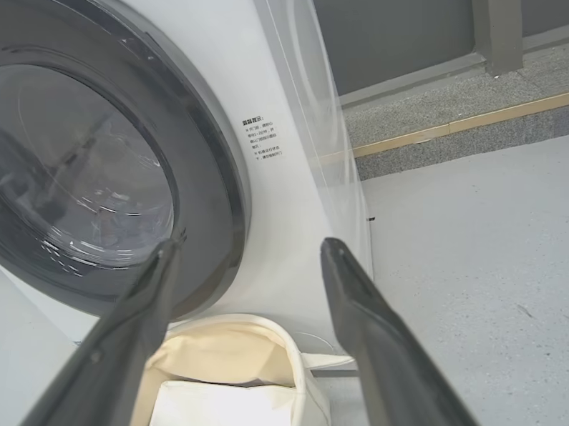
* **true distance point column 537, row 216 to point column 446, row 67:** 0.650 m.
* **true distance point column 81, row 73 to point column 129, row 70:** 0.071 m.
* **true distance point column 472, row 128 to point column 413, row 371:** 1.111 m.
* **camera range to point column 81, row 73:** 0.347 m.
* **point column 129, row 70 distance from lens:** 0.320 m.
